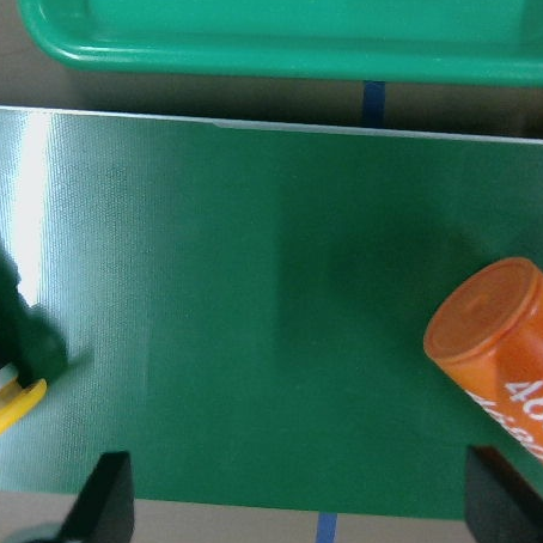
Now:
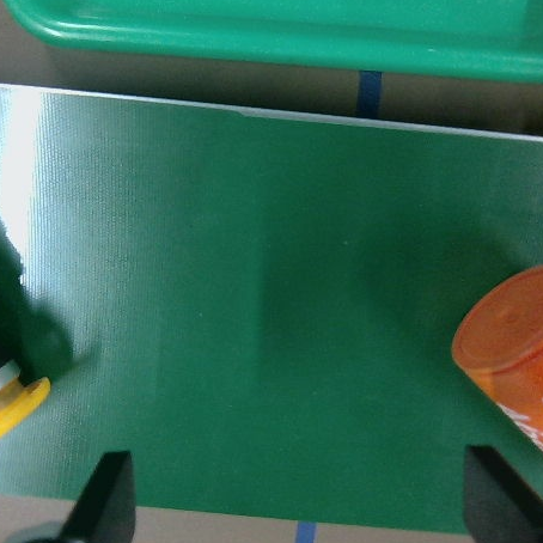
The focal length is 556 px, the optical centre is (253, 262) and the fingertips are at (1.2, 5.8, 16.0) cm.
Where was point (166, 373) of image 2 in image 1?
[157, 373]
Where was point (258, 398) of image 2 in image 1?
[244, 394]
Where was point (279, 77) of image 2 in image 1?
[286, 90]
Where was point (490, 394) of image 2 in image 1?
[459, 381]
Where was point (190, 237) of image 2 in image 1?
[181, 245]
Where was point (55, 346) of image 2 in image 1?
[51, 349]
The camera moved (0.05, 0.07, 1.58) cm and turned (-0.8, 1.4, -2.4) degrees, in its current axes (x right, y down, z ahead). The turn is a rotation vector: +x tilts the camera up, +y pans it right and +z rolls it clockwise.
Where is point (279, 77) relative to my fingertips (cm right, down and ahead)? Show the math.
Match in image 1: (286, 90)
Lens distortion: small
Without the rotation = (286, 90) rotated by (0.8, -1.4, 2.4) degrees = (280, 83)
Shift in y = 83 - 77 = 6 px, too small to triangulate
Depth by eye ~ 24.6 cm
Right of the camera = (x - centre x) * depth / focal length = (279 - 253) * 24.6 / 556 = 1.2 cm
Down from the camera = (y - centre y) * depth / focal length = (77 - 262) * 24.6 / 556 = -8.2 cm
Offset = (right, down, depth) - fingertips = (1.2, -8.2, 24.6) - (1.2, 5.8, 16.0) = (0.0, -14.0, 8.6) cm
Between the fingers? no
